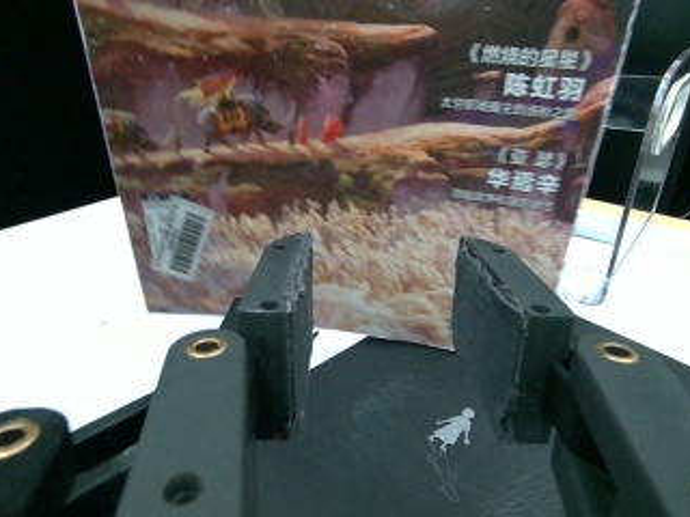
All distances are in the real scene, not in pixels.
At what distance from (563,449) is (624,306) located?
0.28m

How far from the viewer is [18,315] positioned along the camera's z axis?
1.059ft

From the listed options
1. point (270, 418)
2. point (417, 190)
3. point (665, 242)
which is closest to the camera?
point (270, 418)

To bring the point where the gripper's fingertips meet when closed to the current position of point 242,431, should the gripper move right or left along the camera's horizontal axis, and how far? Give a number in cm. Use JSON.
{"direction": "left", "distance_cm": 2.1}

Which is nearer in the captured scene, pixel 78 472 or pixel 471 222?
pixel 78 472

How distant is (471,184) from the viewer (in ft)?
0.73

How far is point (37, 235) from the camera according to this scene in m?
0.44

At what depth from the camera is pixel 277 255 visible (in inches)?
3.69

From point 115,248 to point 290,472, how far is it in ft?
1.03

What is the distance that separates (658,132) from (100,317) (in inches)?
14.54

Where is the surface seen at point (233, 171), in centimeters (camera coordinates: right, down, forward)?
(-5.8, -4.6, 24.6)

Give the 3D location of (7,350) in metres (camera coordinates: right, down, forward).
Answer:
(-0.210, 0.057, 0.290)

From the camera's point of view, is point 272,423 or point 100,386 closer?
point 272,423

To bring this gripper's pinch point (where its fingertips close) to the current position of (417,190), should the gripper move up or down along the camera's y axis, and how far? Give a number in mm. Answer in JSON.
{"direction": "up", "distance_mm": 40}

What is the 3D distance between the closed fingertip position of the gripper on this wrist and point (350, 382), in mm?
102

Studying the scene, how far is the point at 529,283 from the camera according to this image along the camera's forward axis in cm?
8.2

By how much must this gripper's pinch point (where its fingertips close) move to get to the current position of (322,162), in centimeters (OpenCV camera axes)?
(-2.0, -5.4, 12.2)

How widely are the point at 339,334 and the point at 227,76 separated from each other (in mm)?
158

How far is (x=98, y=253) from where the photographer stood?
1.322 ft

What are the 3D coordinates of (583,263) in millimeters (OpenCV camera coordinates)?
(180, 4, 352)

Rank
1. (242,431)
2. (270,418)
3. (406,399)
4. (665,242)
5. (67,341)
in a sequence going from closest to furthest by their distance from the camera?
1. (242,431)
2. (270,418)
3. (406,399)
4. (67,341)
5. (665,242)

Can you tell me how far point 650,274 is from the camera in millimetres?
335

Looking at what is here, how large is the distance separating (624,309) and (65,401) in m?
0.34

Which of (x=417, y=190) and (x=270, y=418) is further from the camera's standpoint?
(x=417, y=190)

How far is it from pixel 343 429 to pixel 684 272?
0.976 feet

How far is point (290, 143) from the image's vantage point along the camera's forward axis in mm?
234

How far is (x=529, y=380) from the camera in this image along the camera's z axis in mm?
75
